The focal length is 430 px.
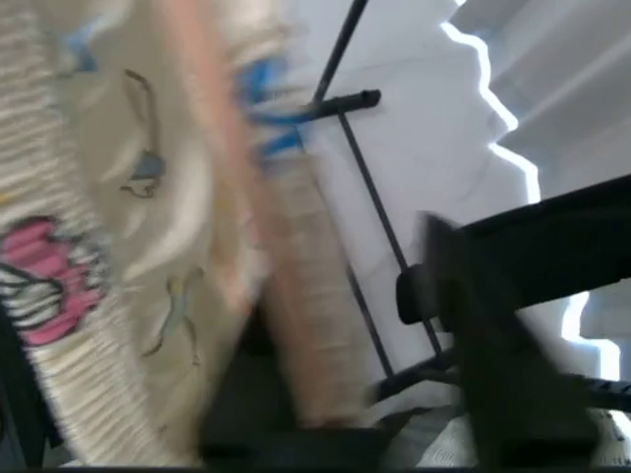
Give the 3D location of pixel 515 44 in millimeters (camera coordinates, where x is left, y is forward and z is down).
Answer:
(-534, 1097, -513)

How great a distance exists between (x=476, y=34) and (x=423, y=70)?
198 millimetres

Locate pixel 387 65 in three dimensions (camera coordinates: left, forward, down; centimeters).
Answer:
(-20.1, 117.4, -47.9)

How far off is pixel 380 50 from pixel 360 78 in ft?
0.348

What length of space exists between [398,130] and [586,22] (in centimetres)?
48.3

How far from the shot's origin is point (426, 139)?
3.766 feet

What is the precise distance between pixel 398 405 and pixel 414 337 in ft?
0.545

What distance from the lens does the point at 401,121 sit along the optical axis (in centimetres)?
114.9

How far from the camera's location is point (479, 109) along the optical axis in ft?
3.869

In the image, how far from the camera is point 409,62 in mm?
1183

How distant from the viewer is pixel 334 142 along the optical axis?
3.660 feet

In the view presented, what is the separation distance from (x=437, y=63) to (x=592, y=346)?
35.31 inches

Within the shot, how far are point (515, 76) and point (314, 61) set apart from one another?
1.799 feet

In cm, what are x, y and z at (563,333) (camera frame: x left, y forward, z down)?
(-68.6, 113.5, 26.8)

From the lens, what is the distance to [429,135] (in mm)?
1151

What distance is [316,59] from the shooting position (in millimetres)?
1107

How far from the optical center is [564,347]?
1131mm

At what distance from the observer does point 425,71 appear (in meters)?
1.183
